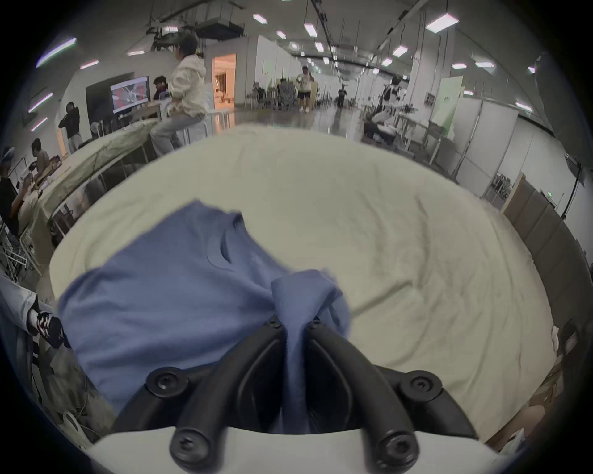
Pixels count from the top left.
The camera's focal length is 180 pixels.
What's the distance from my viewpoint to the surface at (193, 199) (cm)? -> 30 cm or so.
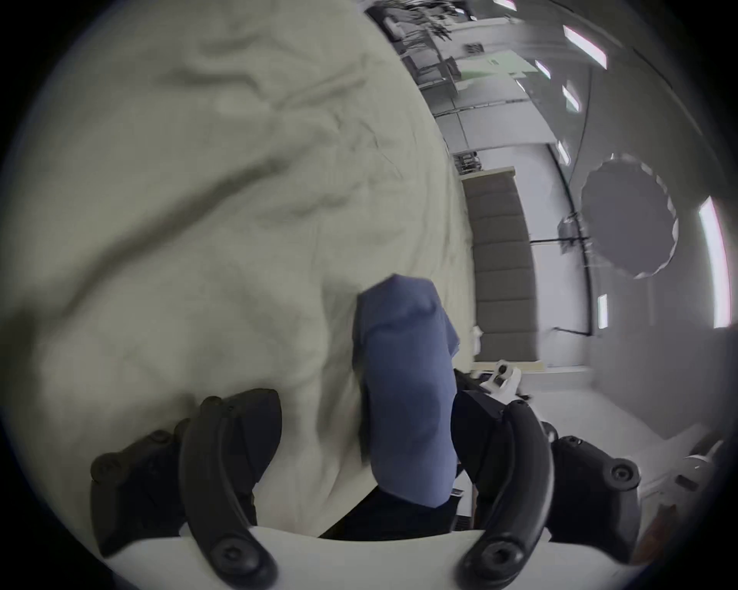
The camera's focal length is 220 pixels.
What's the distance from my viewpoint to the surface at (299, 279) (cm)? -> 11 cm or so.
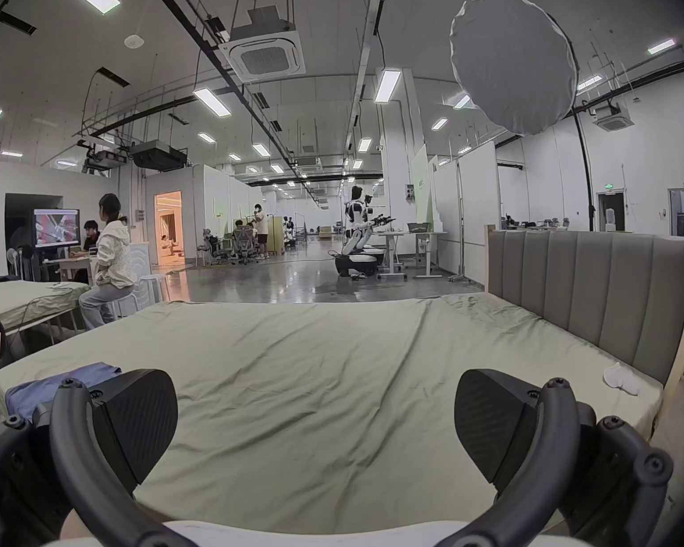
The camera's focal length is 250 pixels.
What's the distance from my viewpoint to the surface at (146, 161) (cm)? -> 520 cm or so.
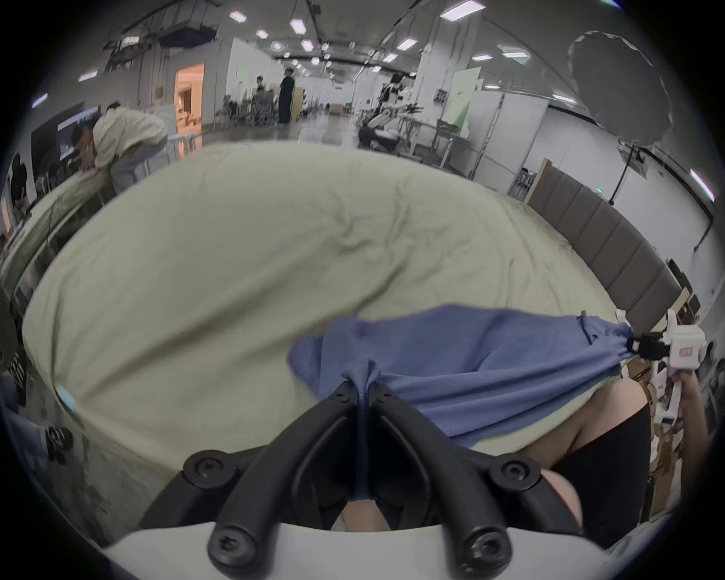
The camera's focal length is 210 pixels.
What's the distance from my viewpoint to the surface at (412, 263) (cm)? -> 30 cm or so.
